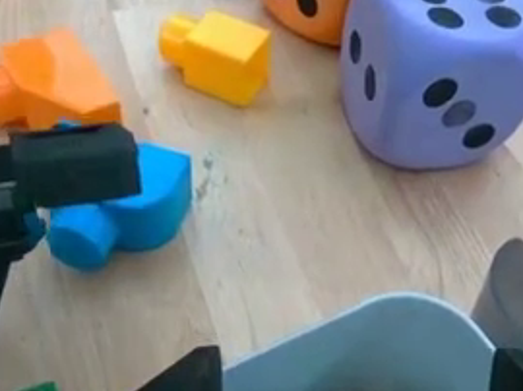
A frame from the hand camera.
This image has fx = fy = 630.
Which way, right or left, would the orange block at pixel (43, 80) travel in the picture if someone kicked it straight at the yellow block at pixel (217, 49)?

Right.

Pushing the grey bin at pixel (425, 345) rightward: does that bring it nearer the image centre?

No.

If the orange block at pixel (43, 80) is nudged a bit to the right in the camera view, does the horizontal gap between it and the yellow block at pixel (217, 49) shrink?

Yes.

